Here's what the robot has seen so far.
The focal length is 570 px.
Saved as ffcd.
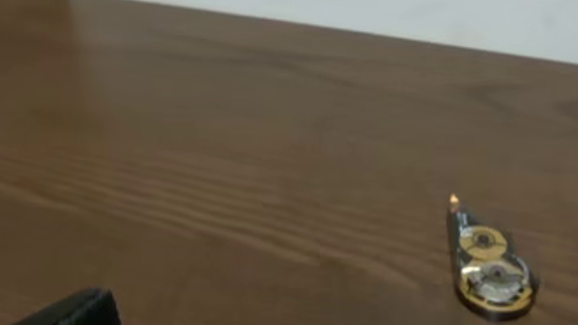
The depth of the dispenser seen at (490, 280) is 12 inches.
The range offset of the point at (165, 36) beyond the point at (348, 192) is 9 inches.
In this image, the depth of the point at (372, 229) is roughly 14 inches.
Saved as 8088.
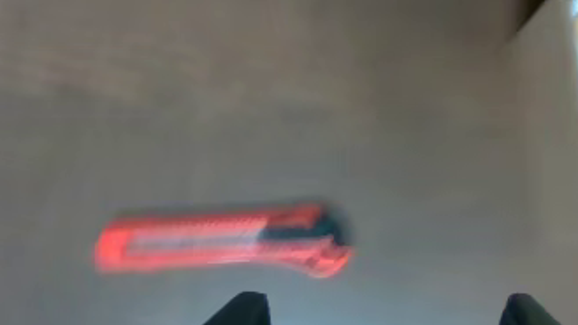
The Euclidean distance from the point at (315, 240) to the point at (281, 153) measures 2 inches.
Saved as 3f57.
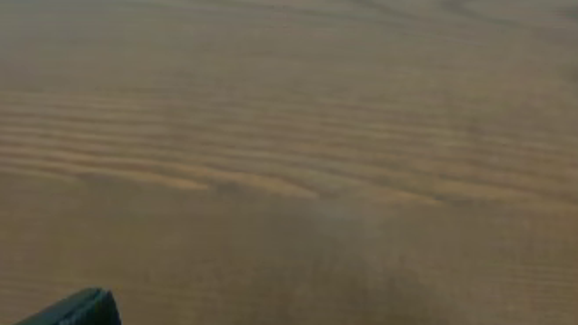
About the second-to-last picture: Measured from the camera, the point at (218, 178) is 15 inches away.
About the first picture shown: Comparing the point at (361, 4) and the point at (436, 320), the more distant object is the point at (361, 4).
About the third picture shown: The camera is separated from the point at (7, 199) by 14 inches.
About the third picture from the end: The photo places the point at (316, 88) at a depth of 21 inches.
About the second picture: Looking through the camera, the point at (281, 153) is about 14 inches away.
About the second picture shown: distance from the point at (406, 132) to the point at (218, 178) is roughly 5 inches
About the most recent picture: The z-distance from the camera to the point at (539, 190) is 13 inches.
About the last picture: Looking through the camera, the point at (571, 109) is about 15 inches away.
